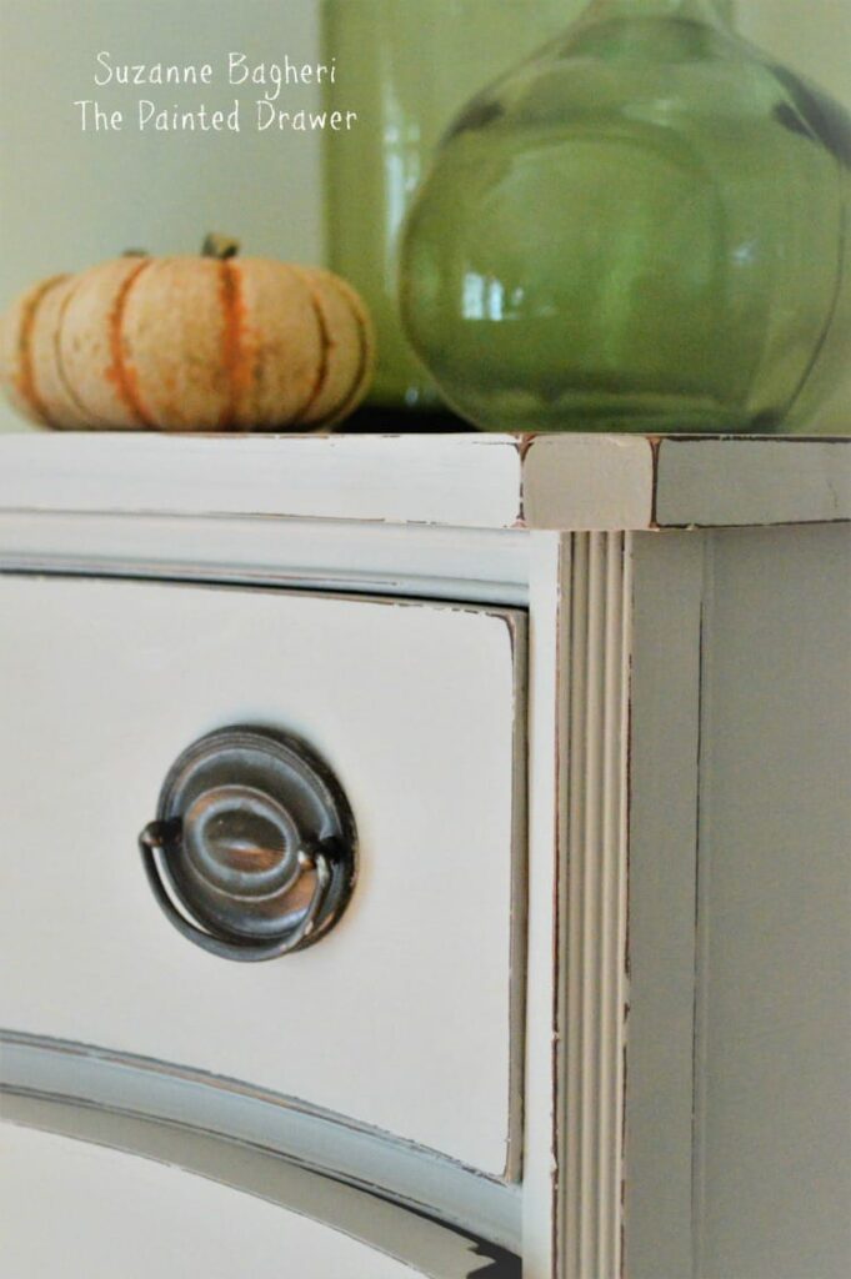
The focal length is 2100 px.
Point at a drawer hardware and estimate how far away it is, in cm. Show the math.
Location: (250, 844)
Endpoints: (240, 727), (260, 959)
Apparent span = √((260 − 240)² + (959 − 727)²) = 233 px
True span ≈ 6.2 cm
Distance = focal length × true span ÷ apparent span = 2100 × 6.2 ÷ 233 = 55.9 cm
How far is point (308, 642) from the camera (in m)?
0.55
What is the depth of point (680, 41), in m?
0.60
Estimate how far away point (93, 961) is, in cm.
60.7
